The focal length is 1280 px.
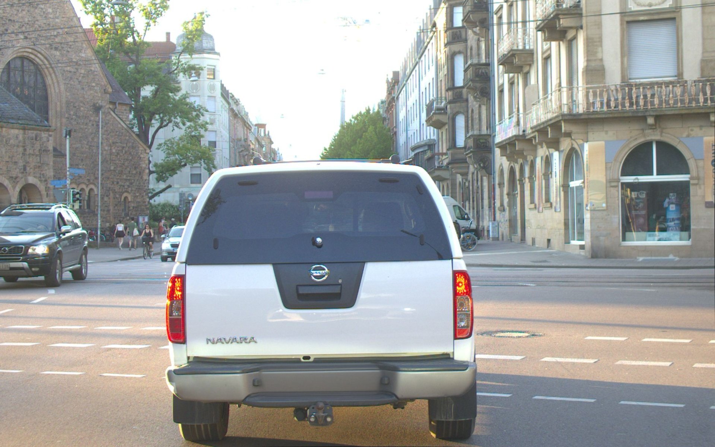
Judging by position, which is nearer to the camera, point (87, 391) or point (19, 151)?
point (87, 391)

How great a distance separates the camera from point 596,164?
4223 centimetres

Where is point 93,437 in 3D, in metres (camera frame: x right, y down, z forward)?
(-1.71, 1.42, 8.33)

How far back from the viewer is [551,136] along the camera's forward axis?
4684 centimetres

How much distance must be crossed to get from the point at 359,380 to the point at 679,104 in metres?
35.1

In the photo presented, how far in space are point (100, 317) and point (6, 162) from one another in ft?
168

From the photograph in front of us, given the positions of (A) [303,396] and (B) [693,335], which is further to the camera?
(B) [693,335]

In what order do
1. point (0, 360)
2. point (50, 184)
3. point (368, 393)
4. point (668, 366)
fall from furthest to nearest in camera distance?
1. point (50, 184)
2. point (0, 360)
3. point (668, 366)
4. point (368, 393)

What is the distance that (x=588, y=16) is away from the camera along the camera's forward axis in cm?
4248

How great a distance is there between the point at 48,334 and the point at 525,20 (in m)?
44.4

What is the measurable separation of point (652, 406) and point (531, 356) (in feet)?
9.89

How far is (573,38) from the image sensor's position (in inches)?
1801

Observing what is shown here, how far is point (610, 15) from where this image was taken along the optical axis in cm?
4146

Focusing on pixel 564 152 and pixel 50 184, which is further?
pixel 50 184

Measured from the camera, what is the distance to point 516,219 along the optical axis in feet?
202

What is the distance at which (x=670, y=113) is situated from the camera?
40455 mm

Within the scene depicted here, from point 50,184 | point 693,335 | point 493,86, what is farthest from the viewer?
point 50,184

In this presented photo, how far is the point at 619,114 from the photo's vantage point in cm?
4087

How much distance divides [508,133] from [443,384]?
50844 mm

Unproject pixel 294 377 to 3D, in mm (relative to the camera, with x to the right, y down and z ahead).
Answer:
(-330, 855, 6927)

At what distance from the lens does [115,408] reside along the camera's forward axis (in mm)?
9586

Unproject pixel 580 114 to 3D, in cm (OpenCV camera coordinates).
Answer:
(729, -336, 4138)

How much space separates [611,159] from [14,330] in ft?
93.2
